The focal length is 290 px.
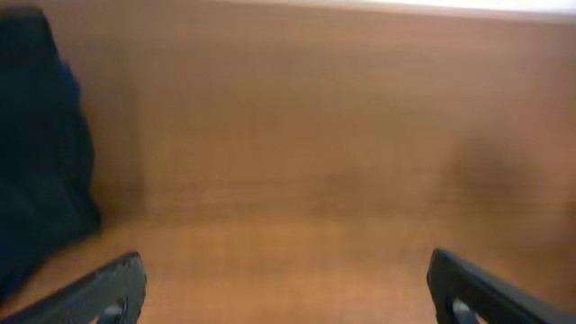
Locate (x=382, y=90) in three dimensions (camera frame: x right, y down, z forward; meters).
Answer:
(0.130, -0.101, 0.406)

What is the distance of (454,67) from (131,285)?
51.6 cm

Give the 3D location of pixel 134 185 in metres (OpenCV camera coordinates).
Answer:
(-0.150, 0.022, 0.282)

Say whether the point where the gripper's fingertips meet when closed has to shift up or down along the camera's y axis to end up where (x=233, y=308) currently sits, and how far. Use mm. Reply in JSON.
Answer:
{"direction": "down", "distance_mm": 82}

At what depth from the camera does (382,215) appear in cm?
29.5

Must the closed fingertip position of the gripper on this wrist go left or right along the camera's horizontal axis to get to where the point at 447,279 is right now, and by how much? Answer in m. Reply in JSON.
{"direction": "right", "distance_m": 0.047}

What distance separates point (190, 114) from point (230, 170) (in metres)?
0.092

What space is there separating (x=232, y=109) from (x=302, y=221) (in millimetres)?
163

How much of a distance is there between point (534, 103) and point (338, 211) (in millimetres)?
368

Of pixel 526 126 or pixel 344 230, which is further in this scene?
pixel 526 126

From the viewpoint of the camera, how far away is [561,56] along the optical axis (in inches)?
20.26

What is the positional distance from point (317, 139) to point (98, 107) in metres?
0.254

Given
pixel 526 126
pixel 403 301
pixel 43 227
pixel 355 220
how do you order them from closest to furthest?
1. pixel 43 227
2. pixel 403 301
3. pixel 355 220
4. pixel 526 126

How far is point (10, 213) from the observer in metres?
0.199

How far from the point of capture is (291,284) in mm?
247

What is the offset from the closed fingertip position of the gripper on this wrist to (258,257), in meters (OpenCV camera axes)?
(-0.026, 0.050, 0.162)

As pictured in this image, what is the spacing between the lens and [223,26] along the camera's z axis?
44.8 centimetres

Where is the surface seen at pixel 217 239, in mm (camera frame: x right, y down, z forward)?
(-65, 69, 262)

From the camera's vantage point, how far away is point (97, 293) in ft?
0.237

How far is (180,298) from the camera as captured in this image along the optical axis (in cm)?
23.2

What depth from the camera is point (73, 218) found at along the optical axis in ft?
0.703

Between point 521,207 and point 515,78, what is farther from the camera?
point 515,78

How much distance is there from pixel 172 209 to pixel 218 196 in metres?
0.043

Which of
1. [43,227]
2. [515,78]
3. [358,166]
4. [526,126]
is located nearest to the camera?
[43,227]

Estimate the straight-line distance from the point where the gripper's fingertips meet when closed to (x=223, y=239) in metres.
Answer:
0.181

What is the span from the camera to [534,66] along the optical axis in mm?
486

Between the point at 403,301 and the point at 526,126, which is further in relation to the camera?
the point at 526,126
